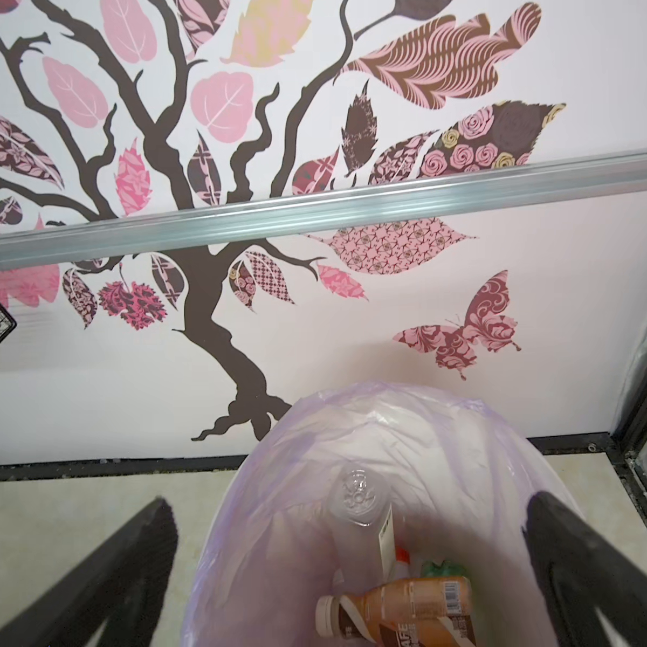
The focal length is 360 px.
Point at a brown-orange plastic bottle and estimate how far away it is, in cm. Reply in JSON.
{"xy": [412, 612], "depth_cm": 36.2}
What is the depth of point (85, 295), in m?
0.49
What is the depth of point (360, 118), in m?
0.35
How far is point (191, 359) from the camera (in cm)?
55.6
